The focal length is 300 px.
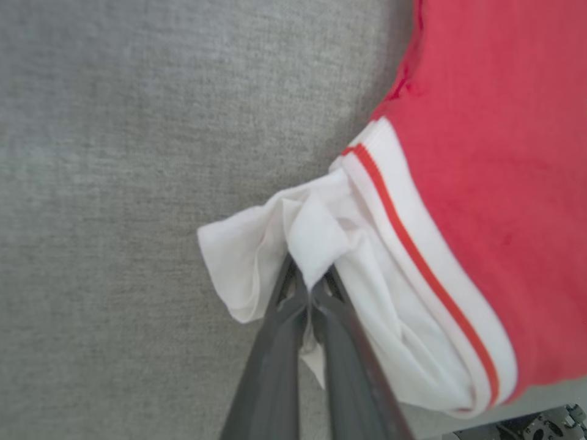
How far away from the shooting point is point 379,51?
87 mm

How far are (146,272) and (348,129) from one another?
2.92 inches

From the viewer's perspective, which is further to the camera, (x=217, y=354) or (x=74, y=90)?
(x=217, y=354)

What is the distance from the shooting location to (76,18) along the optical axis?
0.07m

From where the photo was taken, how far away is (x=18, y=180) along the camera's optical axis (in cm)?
7.8

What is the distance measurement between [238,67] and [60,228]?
0.07 m

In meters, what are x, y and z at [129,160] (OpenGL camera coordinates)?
(-0.044, 0.016, -0.082)

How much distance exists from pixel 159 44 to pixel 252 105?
0.03m

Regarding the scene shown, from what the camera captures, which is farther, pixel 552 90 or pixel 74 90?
pixel 552 90

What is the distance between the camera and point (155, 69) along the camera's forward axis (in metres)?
0.08

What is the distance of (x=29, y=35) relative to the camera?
71 millimetres

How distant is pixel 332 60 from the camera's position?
8.5 cm

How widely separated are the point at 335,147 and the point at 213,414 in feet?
0.33

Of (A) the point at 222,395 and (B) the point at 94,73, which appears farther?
(A) the point at 222,395

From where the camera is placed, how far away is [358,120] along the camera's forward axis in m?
0.09

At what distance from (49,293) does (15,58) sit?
62mm

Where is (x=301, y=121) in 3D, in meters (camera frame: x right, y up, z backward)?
(0.003, 0.029, -0.087)

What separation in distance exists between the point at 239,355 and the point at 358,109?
9.0 centimetres

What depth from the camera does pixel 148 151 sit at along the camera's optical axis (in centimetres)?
8.2

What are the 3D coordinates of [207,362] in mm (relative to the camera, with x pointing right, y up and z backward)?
(-28, -48, -102)

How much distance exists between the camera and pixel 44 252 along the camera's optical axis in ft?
0.27
